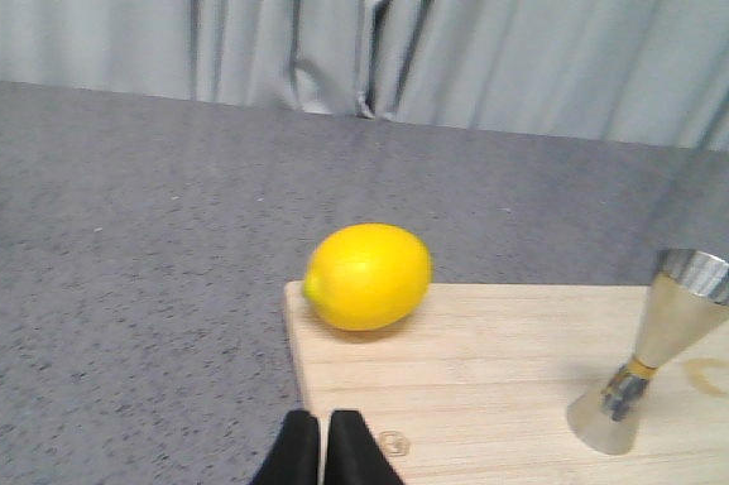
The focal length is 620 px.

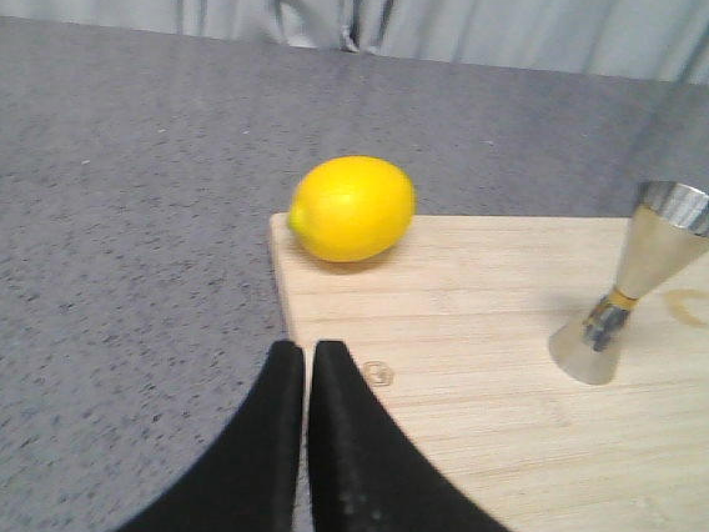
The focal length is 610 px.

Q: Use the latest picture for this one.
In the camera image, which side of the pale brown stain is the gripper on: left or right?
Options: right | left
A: left
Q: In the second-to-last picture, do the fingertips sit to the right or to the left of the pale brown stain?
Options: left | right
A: left
